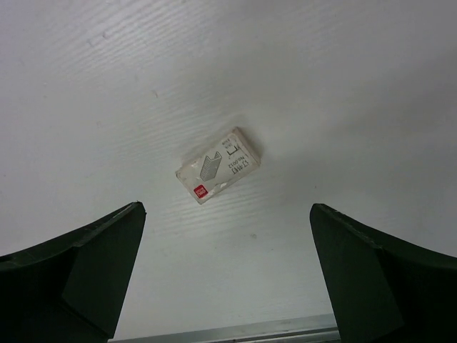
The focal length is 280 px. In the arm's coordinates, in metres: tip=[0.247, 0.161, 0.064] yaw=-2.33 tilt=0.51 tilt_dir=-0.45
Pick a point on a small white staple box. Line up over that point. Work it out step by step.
Small white staple box: pixel (216, 165)
Going straight down, the gripper lands at: (238, 176)
Error right in the image ≈ -0.016 m
Error up in the image ≈ 0.007 m
Image right, in the arm's axes = (cos(yaw), sin(yaw)) = (cos(-2.33), sin(-2.33)) = (-0.688, -0.725)
Image up, in the arm's axes = (-sin(yaw), cos(yaw)) = (0.725, -0.688)
Move = error right · image right + error up · image up = -0.016 · (-0.688, -0.725) + 0.007 · (0.725, -0.688) = (0.016, 0.007) m
Goal = tip + move = (0.247, 0.161) + (0.016, 0.007) = (0.263, 0.168) m
Distance to move = √(0.016² + 0.007²) = 0.017 m
Lined up already (within 0.02 m)? 0.017 < 0.02, so yes
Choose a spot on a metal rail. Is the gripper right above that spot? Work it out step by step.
Metal rail: pixel (235, 331)
Going straight down, the gripper lands at: (238, 176)
Error right in the image ≈ -0.004 m
Error up in the image ≈ -0.168 m
Image right, in the arm's axes = (cos(yaw), sin(yaw)) = (cos(-2.33), sin(-2.33)) = (-0.688, -0.725)
Image up, in the arm's axes = (-sin(yaw), cos(yaw)) = (0.725, -0.688)
Move = error right · image right + error up · image up = -0.004 · (-0.688, -0.725) + (-0.168) · (0.725, -0.688) = (-0.119, 0.118) m
Goal = tip + move = (0.247, 0.161) + (-0.119, 0.118) = (0.128, 0.279) m
Distance to move = √((-0.119)² + 0.118²) = 0.168 m
Lined up (within 0.02 m)? 0.168 ≥ 0.02, so no
